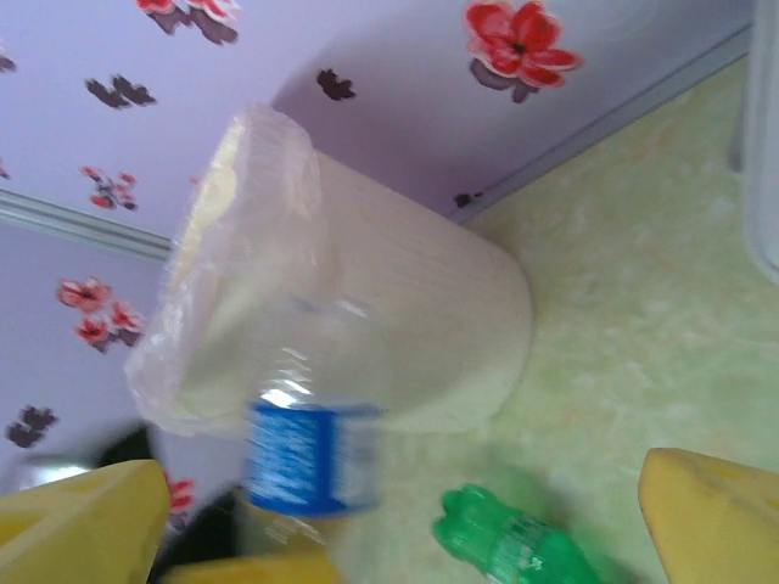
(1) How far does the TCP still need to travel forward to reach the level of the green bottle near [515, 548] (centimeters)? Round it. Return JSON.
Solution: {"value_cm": 17}
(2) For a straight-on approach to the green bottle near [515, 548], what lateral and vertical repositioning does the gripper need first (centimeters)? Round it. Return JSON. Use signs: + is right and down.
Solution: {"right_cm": 9, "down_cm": 25}
